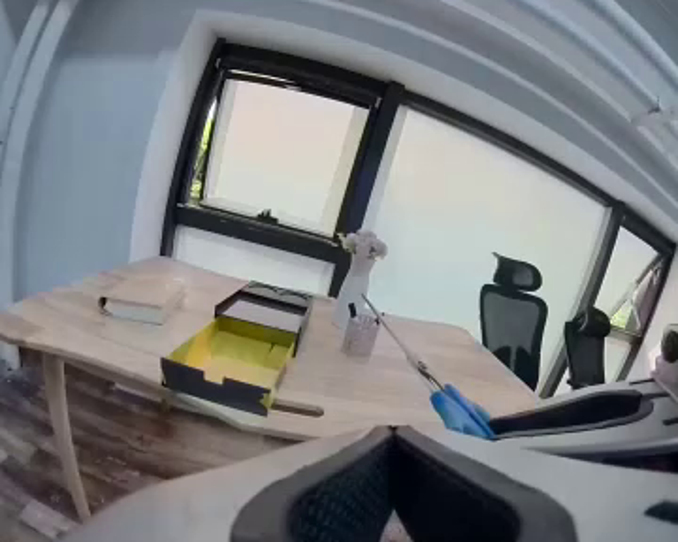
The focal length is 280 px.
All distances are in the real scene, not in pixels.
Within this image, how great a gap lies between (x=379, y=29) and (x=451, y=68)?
0.343m

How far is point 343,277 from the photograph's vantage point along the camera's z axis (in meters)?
1.426

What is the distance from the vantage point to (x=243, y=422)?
1.349 feet

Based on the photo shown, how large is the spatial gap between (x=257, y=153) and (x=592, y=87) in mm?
1727

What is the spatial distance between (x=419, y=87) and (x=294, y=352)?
133.4cm

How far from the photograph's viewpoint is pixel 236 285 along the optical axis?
104.2cm

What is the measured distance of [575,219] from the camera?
146.0 centimetres

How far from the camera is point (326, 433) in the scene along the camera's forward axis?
16.77 inches

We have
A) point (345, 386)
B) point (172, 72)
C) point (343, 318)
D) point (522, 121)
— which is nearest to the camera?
point (345, 386)

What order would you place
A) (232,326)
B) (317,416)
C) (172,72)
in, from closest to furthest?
(317,416) < (232,326) < (172,72)

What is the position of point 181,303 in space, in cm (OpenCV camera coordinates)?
(-44.4, 8.7, 76.9)

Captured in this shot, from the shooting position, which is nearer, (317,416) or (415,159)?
(317,416)

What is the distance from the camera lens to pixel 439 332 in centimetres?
107.8

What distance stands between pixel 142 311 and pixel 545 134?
172.8 centimetres

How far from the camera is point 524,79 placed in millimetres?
1018

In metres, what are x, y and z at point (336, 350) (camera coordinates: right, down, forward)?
(-0.010, 0.210, 0.732)

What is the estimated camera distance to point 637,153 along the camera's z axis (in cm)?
105.4

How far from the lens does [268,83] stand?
1303 mm

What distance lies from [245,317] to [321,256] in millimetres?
812

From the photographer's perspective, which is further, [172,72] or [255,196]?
[255,196]

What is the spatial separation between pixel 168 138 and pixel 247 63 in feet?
1.753

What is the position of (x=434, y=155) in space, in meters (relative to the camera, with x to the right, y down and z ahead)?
(0.489, -0.626, 1.409)

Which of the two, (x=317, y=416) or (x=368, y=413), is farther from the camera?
(x=368, y=413)
